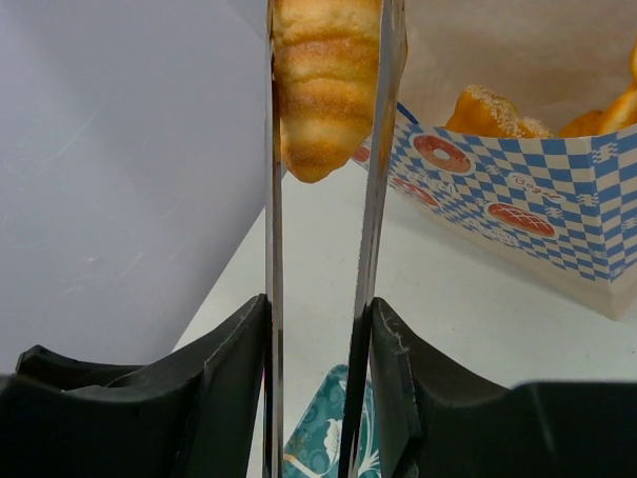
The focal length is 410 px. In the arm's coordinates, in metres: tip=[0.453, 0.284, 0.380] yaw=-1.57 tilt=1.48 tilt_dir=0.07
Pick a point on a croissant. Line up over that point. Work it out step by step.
Croissant: at (326, 41)
Spot straight below the gripper: (539, 439)
Error right in the image ≈ 0.031 m (as if seen from straight overhead; perspective puts the point's pixel left of the landing spot)
Error up in the image ≈ 0.079 m
Image right, in the arm's axes = (cos(yaw), sin(yaw)) = (cos(-1.57), sin(-1.57)) = (0.001, -1.000)
Image up, in the arm's axes = (-sin(yaw), cos(yaw)) = (1.000, 0.001)
Move = error right · image right + error up · image up = 0.031 · (0.001, -1.000) + 0.079 · (1.000, 0.001) = (0.079, -0.031) m
Goal = tip + move = (0.453, 0.284) + (0.079, -0.031) = (0.532, 0.253) m
Distance to move = √(0.079² + (-0.031)²) = 0.085 m
Lined up before the move (within 0.02 m)? 0.085 ≥ 0.02, so no
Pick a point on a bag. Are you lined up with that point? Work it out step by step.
Bag: at (574, 210)
Spot straight below the gripper: (539, 439)
Error right in the image ≈ 0.089 m
Error up in the image ≈ 0.098 m
Image right, in the arm's axes = (cos(yaw), sin(yaw)) = (cos(-1.57), sin(-1.57)) = (0.001, -1.000)
Image up, in the arm's axes = (-sin(yaw), cos(yaw)) = (1.000, 0.001)
Move = error right · image right + error up · image up = 0.089 · (0.001, -1.000) + 0.098 · (1.000, 0.001) = (0.098, -0.089) m
Goal = tip + move = (0.453, 0.284) + (0.098, -0.089) = (0.551, 0.195) m
Distance to move = √(0.098² + (-0.089)²) = 0.132 m
Lined up (within 0.02 m)? 0.132 ≥ 0.02, so no
